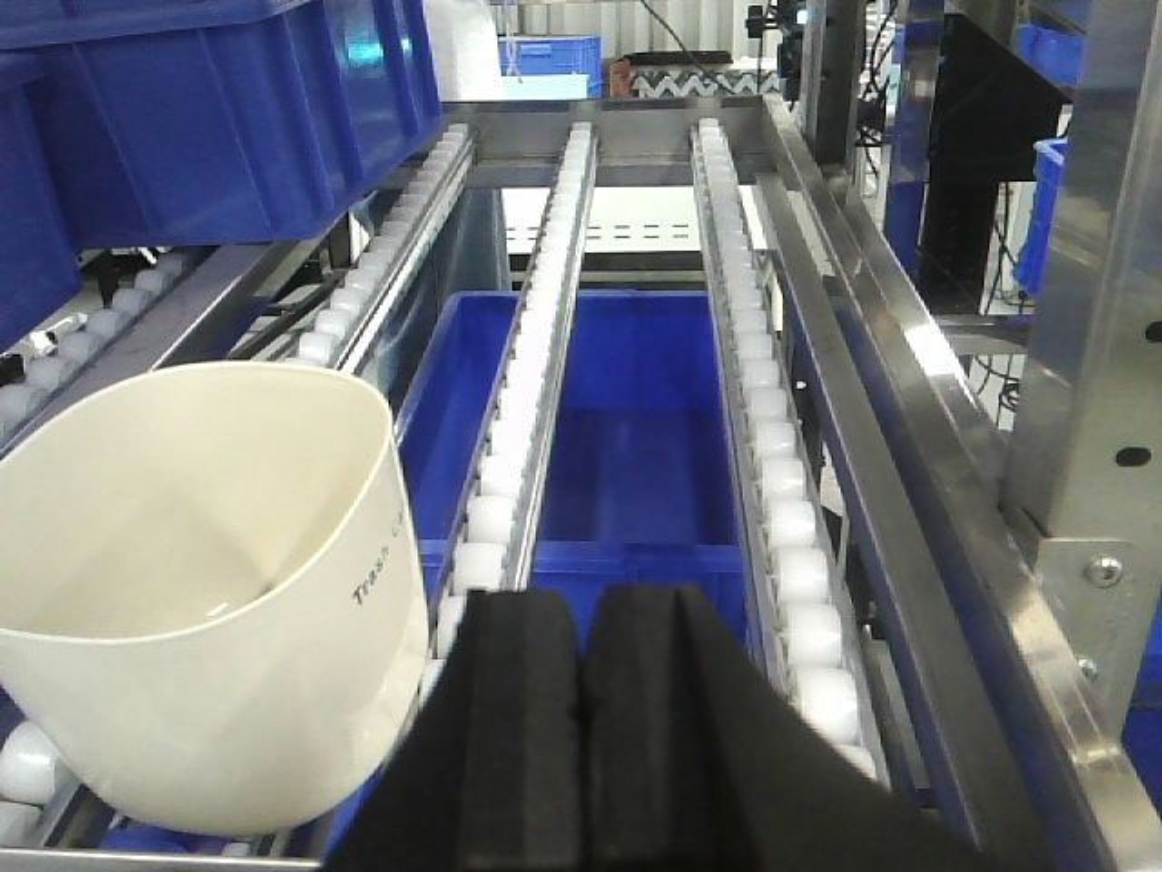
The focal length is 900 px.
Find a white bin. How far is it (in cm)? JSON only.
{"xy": [200, 580], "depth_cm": 39.3}
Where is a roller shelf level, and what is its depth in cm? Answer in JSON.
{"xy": [763, 456], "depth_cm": 46.6}
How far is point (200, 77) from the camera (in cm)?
61.9
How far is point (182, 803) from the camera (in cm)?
28.4
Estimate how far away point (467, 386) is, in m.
1.063
